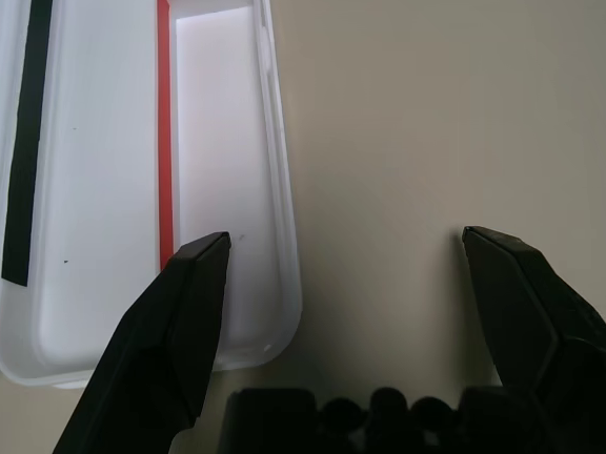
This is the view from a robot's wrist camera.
I wonder if the point at <124, 22> is further away from the camera than the point at <66, 366>.
Yes
I wonder if the point at <103, 173> is further away from the camera than the point at <41, 401>.
Yes
I wonder if the point at <93, 279> is further away from the camera than the point at <208, 320>.
Yes
